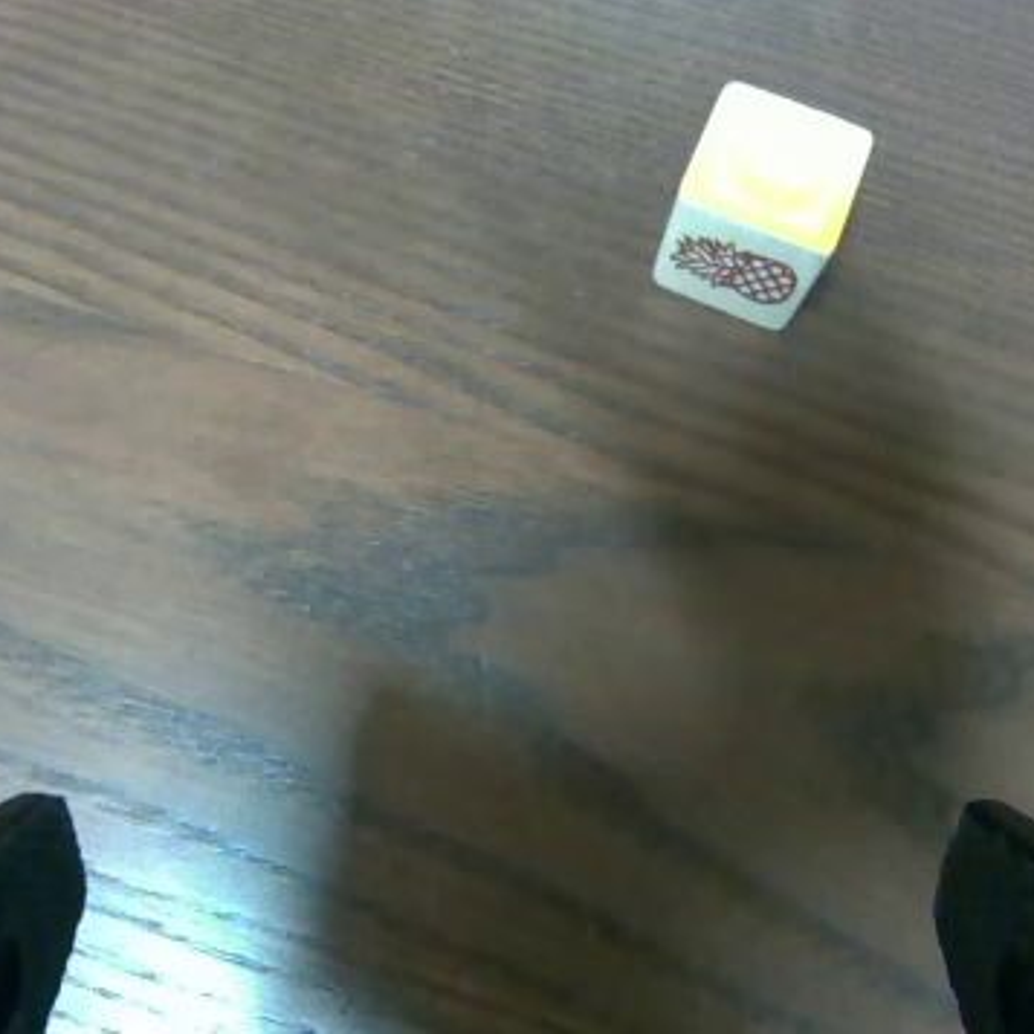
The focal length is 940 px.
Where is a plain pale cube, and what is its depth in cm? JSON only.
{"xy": [780, 154], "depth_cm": 17.1}
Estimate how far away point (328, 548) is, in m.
0.179
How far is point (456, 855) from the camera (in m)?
0.164
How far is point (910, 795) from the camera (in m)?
0.169
